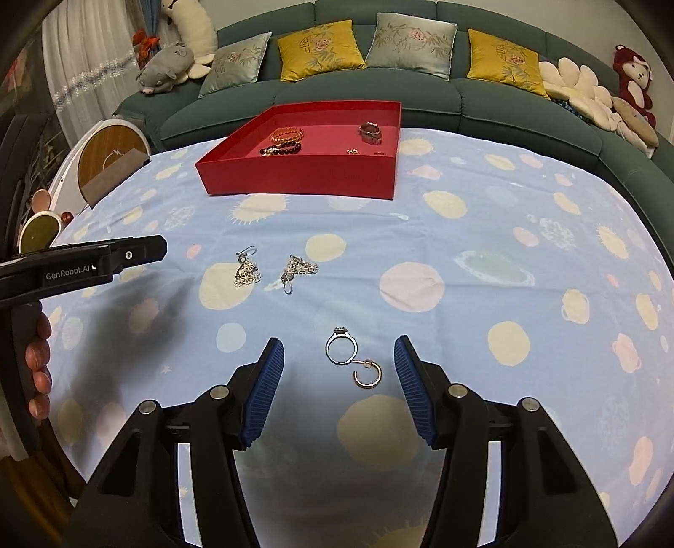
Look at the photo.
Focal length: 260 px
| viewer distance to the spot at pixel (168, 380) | 0.150 metres |
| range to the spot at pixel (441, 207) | 0.240 metres |
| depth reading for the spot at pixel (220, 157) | 0.309 metres |
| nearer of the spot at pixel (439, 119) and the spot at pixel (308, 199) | the spot at pixel (308, 199) |
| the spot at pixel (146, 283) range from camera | 0.216 metres |
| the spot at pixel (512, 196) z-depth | 0.247 metres |
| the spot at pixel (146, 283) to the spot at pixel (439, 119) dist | 0.954 metres |
